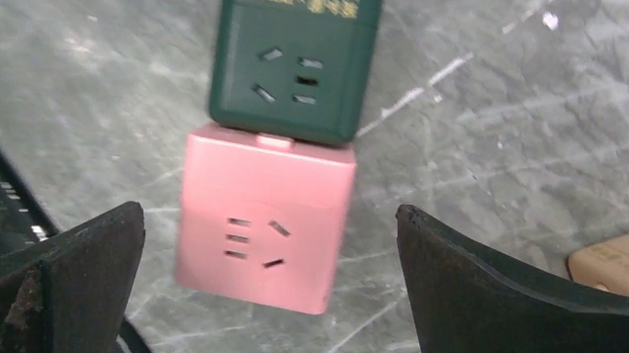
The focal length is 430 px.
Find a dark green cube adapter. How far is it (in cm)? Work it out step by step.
Position in the image: (299, 22)
Edges: (218, 37), (370, 64)
Size in the image = √((370 − 218)² + (64 − 37)²) = 154 px
Real size ≈ 5.4 cm
Distance = focal length × real size ÷ size in the image = 430 × 5.4 ÷ 154 = 15.1 cm
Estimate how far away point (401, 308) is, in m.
0.213
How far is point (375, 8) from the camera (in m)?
0.144
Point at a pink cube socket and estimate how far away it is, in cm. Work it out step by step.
Position in the image: (266, 193)
Edges: (248, 300), (274, 136)
Size in the image = √((274 − 248)² + (300 − 136)²) = 166 px
Real size ≈ 6.0 cm
Distance = focal length × real size ÷ size in the image = 430 × 6.0 ÷ 166 = 15.5 cm
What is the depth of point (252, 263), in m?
0.152
